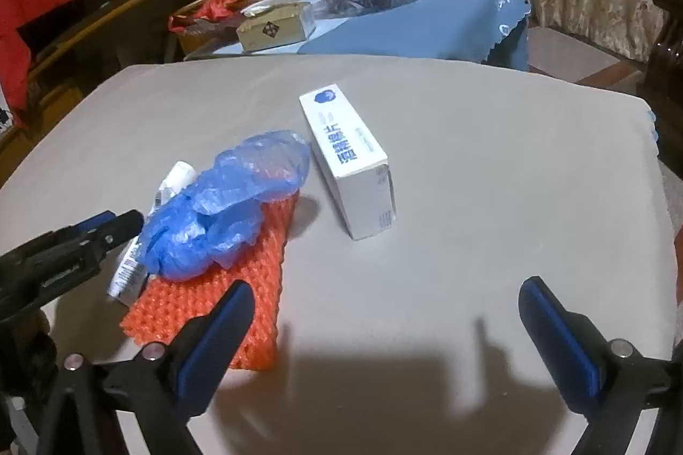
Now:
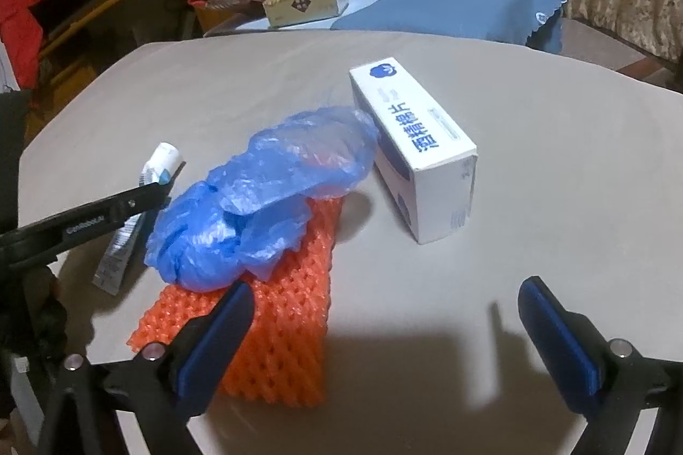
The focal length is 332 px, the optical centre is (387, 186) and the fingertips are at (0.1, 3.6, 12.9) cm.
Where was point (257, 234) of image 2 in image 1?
[221, 231]
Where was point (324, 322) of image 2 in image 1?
[276, 304]
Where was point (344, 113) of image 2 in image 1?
[286, 135]
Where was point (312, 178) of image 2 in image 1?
[262, 186]
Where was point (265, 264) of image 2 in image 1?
[226, 254]
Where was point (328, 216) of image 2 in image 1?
[280, 218]
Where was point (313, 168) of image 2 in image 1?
[263, 179]
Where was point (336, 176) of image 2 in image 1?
[280, 185]
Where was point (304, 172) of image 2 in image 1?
[256, 182]
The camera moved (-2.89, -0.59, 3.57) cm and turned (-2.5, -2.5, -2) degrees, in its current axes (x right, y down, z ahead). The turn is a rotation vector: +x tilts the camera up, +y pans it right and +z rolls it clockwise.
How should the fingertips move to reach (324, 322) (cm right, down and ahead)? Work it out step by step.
Match in image 1: (276, 304)
Lens distortion: noticeable, but triangulation still works here
Corrected for the turn = (276, 304) rotated by (2.5, 2.5, 2) degrees = (290, 283)
Shift in y = 283 - 322 = -39 px
Pixels from centre = 283 - 186 = 97 px
Depth = (focal length × move down - pixels from centre × move ahead) / shift = (332 × (-0.59) - 97 × 3.57) / (-39) = (-195.88 - 346.29) / (-39) = -542.17 / (-39) = 13.9 cm
Right of the camera ≈ -2.8 cm
Down from the camera ≈ 6.1 cm
From the fingertips = (right, down, depth) - fingertips = (-2.8, 6.1, 13.9) - (0.1, 3.6, 12.9) = (-2.9, 2.5, 1.0) cm
Is that point where the fingertips would close? no
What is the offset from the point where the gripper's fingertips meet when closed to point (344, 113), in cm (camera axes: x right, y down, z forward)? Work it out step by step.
Match in image 1: (286, 135)
Lens distortion: too large to triangulate
Depth by eye ≈ 15.0 cm
Right of the camera = (x - centre x) × depth / focal length = (344 - 387) × 15.0 / 332 = -1.9 cm
Down from the camera = (y - centre y) × depth / focal length = (113 - 186) × 15.0 / 332 = -3.3 cm
From the fingertips = (right, down, depth) - fingertips = (-1.9, -3.3, 15.0) - (0.1, 3.6, 12.9) = (-2.0, -6.9, 2.1) cm
Is that point where the fingertips would close? no
